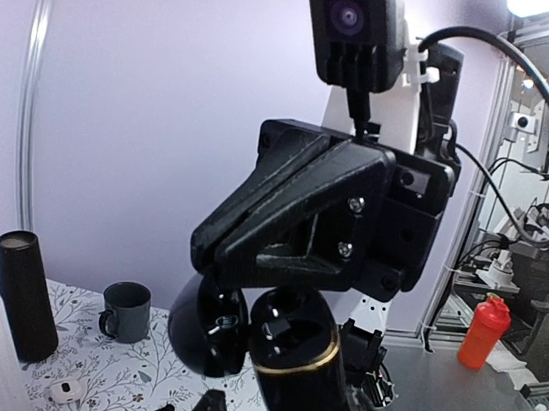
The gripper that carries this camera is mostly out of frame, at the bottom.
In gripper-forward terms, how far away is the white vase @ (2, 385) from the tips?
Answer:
4.8 inches.
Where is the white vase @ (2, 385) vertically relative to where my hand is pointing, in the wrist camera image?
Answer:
Down by 8.5 inches.
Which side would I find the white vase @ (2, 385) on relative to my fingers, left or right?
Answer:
Left.
